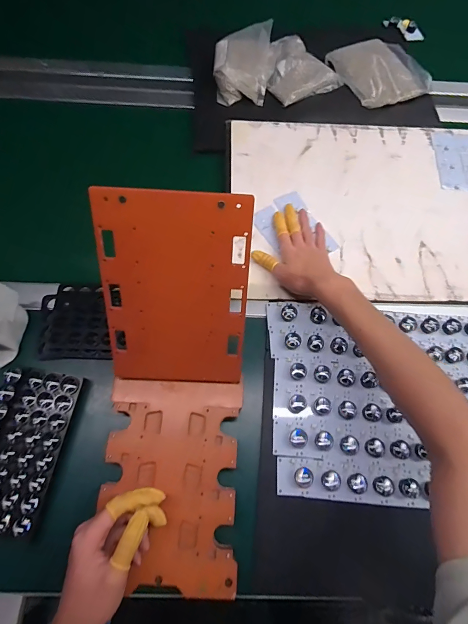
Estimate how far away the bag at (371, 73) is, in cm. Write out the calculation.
Edge pixels: (335, 72), (428, 73)
True size: about 19.3 cm
Size in the image = sqrt((428 - 335)^2 + (73 - 72)^2) = 93 px
Focal length: about 350 px
Distance = focal length * true size / size in the image = 350 * 19.3 / 93 = 72.6 cm
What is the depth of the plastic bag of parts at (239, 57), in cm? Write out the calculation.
Edge pixels: (260, 22), (259, 106)
True size: about 16.7 cm
Size in the image = sqrt((260 - 259)^2 + (106 - 22)^2) = 84 px
Distance = focal length * true size / size in the image = 350 * 16.7 / 84 = 69.6 cm
